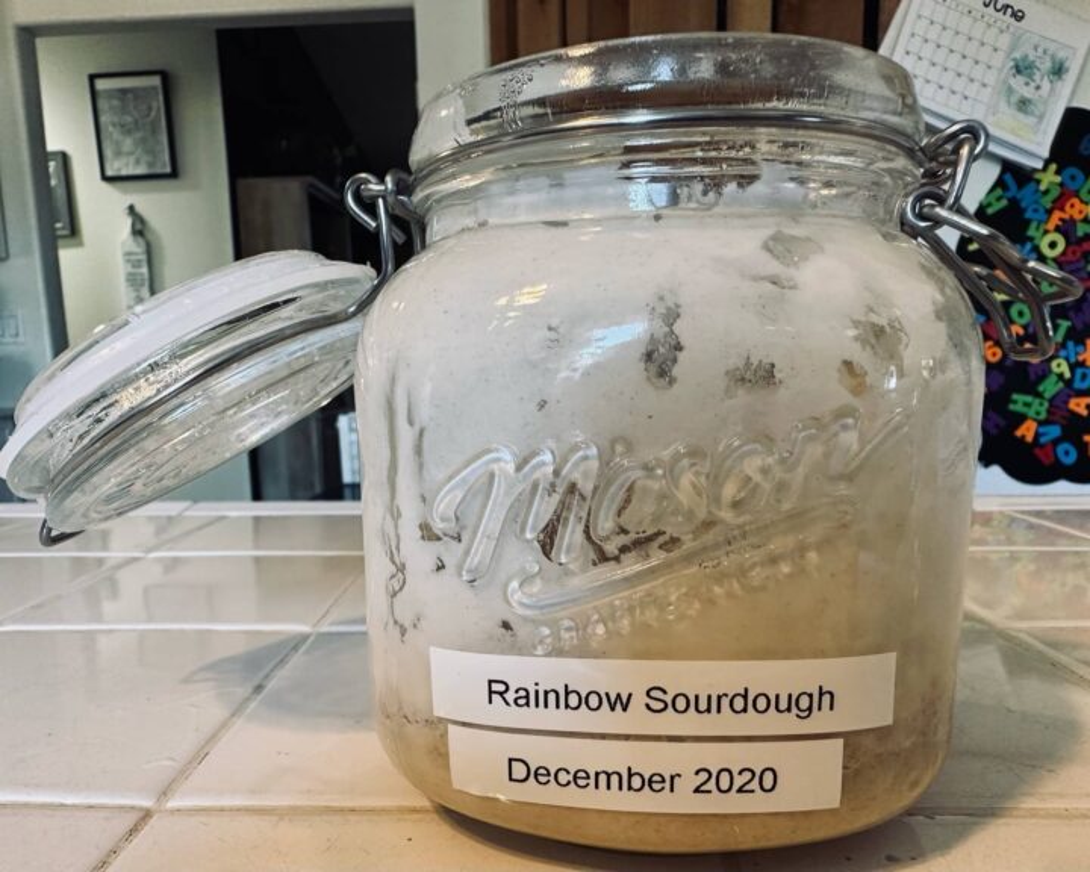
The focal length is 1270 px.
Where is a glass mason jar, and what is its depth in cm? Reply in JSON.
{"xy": [666, 453], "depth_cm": 21.7}
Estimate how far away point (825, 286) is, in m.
0.221
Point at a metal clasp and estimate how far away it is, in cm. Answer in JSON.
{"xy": [992, 242], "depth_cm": 24.4}
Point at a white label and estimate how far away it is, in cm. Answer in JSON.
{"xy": [663, 694], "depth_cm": 22.3}
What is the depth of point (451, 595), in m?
0.232
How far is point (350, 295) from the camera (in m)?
0.279
